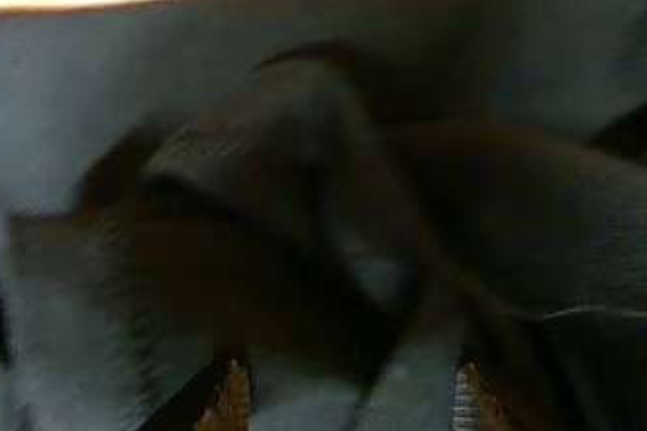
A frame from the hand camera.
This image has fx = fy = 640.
**If I want the fingers aimed exactly at the plain black soft fabric garment at pixel <551, 202>, how do I shift them without going forward?
A. right by 39mm and up by 13mm
B. left by 39mm and up by 13mm**
A

**The plain black soft fabric garment at pixel <551, 202> — depth?
A. 58mm
B. 123mm**
B

